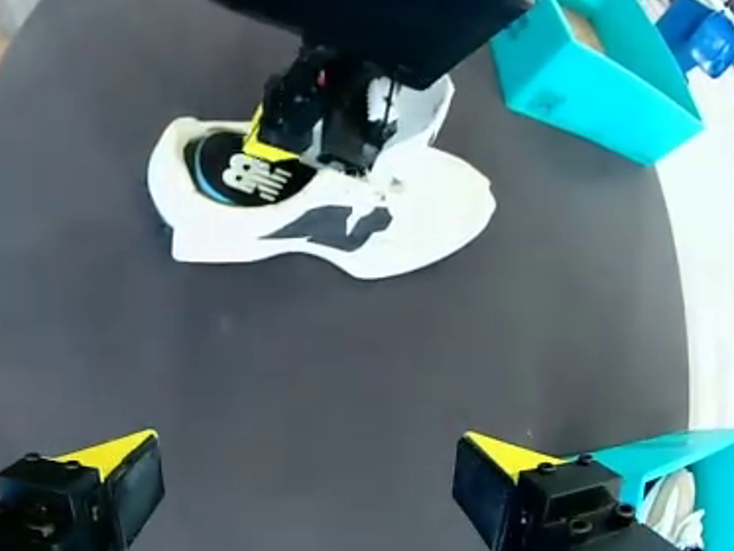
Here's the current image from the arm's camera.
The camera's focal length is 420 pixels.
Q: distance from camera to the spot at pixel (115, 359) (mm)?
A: 280
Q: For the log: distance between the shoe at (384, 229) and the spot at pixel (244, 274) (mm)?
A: 120
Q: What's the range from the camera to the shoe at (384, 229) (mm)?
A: 315
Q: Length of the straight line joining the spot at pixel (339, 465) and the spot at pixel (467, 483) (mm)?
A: 240
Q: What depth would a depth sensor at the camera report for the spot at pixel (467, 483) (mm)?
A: 98
